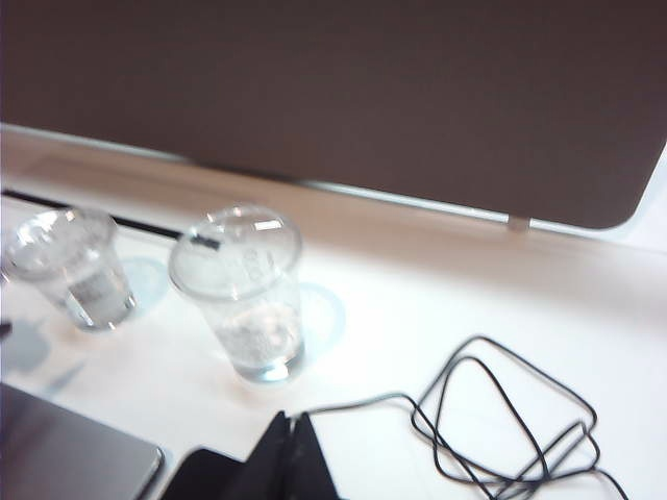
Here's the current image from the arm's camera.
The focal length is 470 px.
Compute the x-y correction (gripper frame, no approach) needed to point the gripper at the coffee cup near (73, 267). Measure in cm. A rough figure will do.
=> Left 23cm, then down 15cm.
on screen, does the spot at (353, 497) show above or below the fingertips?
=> Below.
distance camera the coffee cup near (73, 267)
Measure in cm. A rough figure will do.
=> About 41cm.
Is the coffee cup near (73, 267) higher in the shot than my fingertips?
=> Yes.
